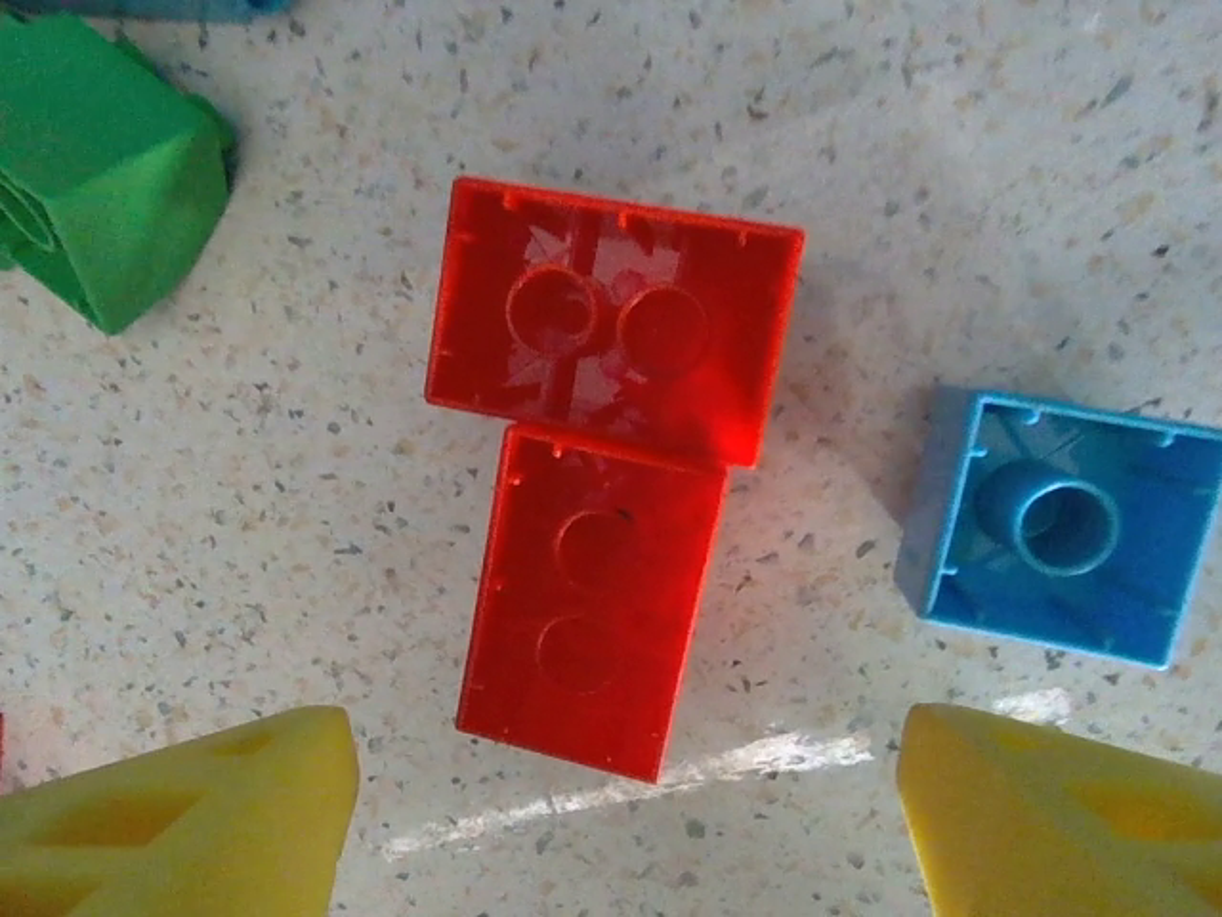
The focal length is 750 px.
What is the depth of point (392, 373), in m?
0.132
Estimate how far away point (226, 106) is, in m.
0.130
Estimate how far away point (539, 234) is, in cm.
10.1
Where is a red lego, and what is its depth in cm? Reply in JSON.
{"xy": [600, 539], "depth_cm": 10.5}
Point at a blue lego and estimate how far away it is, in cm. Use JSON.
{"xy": [1062, 516], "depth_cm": 10.5}
